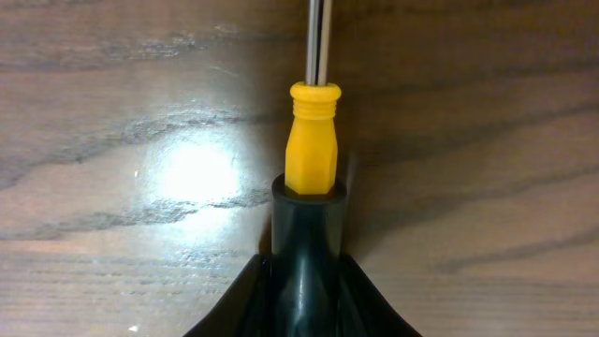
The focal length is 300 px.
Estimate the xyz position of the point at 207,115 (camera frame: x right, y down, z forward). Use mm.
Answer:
(-22, -13, 76)

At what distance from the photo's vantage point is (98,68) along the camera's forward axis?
0.237 feet

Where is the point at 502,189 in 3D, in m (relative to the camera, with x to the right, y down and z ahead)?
(0.055, 0.006, 0.081)

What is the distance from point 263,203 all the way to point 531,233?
0.08 meters

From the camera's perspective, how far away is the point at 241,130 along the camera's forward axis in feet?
0.25

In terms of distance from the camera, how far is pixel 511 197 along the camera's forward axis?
0.08 metres

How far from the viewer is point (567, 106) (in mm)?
70

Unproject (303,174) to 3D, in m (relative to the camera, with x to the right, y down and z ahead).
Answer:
(0.002, 0.002, 0.069)

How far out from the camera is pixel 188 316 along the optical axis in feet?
0.37

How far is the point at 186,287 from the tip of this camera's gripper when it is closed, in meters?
0.04

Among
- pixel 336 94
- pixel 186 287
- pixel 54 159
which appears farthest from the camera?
pixel 186 287

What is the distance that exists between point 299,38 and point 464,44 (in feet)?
0.12

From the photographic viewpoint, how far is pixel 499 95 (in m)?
0.07

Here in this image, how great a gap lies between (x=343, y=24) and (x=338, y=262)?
5.6 centimetres

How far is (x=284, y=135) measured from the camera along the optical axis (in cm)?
7.7

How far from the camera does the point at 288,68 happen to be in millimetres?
70

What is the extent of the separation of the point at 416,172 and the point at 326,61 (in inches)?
1.48

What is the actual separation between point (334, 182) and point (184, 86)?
0.140ft

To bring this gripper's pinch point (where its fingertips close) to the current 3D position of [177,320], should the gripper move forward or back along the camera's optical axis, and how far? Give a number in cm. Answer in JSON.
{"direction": "forward", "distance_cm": 2.1}

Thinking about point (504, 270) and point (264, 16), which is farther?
point (504, 270)

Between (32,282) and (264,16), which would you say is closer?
(264,16)

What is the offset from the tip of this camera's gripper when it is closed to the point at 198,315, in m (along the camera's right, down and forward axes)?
(-0.036, 0.020, 0.018)

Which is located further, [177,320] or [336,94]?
[177,320]

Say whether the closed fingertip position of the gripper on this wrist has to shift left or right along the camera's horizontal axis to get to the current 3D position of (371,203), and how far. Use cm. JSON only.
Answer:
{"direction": "right", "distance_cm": 2.1}

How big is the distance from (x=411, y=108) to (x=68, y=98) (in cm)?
8.5

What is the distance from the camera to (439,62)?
6.7 cm

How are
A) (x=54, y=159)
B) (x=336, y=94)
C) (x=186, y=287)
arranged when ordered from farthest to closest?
1. (x=186, y=287)
2. (x=54, y=159)
3. (x=336, y=94)
